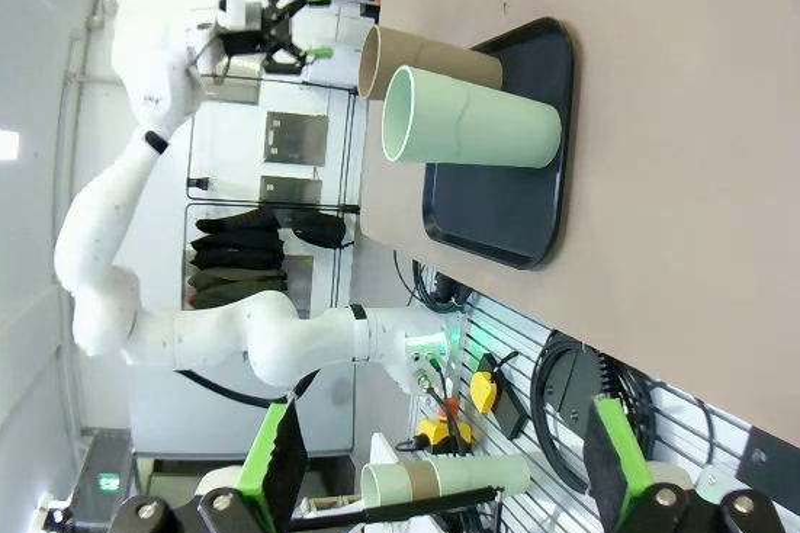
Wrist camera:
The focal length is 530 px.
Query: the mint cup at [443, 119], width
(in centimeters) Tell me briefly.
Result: About 7.3 centimeters, judging by the image.
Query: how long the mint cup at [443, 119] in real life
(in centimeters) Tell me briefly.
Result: About 17.1 centimeters, I think.
